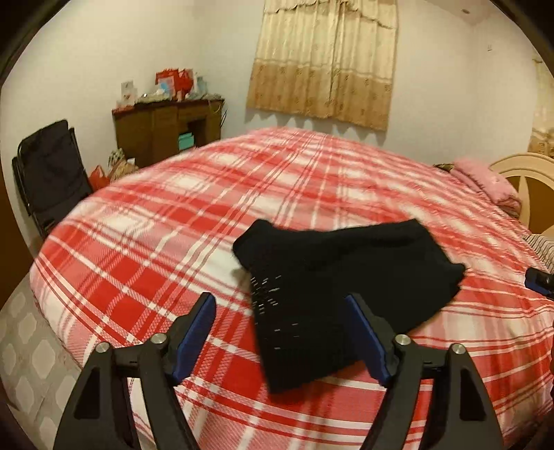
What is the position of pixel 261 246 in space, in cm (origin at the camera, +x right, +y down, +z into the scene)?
(-1.7, 0.8, 20.5)

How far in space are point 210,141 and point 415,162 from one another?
2065mm

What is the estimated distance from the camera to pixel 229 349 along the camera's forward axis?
0.16 m

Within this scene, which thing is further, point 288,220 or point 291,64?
point 291,64

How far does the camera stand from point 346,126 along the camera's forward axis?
2002 millimetres

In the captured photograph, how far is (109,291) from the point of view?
167 mm

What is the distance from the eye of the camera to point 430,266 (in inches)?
9.04

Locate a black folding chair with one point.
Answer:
[52,176]

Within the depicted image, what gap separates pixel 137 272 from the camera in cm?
19.5

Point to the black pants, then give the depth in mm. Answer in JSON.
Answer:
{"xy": [332, 287], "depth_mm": 196}

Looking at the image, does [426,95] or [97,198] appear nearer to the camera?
[97,198]

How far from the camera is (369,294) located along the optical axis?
198 mm

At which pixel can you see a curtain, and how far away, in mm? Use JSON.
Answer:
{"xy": [325, 59], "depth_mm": 1562}

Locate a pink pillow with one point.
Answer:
[484,180]

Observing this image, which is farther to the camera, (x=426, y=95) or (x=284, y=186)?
(x=426, y=95)

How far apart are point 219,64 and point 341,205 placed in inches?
104.44

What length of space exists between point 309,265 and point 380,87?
2334mm

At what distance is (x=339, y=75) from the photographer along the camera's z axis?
1.66 metres

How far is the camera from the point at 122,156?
143.5 cm

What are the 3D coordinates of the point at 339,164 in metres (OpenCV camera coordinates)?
(0.201, -0.245, 0.665)

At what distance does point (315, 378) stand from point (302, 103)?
93.15 inches

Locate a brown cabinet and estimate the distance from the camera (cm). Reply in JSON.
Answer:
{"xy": [166, 128], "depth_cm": 145.4}
